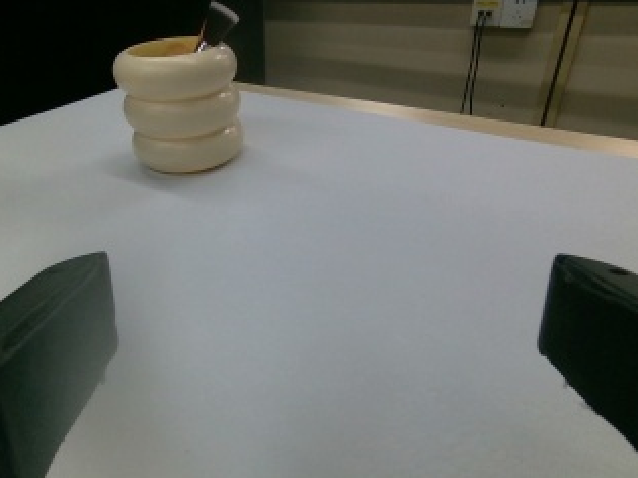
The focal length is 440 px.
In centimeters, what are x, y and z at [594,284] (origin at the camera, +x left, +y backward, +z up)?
(-4.7, -7.8, -0.8)

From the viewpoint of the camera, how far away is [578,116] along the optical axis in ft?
4.495

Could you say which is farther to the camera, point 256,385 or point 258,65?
point 258,65

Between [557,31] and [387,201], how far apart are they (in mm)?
1263

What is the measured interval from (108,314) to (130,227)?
0.811 feet

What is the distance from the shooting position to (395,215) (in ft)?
1.041

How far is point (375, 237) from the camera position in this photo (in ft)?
0.969

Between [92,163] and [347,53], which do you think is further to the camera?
[347,53]

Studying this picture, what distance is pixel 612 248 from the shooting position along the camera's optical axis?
11.06 inches

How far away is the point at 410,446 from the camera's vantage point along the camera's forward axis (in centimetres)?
17.5

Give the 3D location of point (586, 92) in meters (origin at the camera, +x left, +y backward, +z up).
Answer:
(-0.774, -1.330, 0.427)

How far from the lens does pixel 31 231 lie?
30.8cm

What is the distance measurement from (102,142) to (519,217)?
402 millimetres

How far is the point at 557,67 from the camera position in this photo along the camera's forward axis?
4.357ft

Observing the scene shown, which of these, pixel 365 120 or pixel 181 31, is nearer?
pixel 365 120

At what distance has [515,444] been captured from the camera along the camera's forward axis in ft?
0.577

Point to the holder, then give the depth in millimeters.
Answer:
[175, 102], 342 millimeters

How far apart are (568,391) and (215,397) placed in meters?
0.153
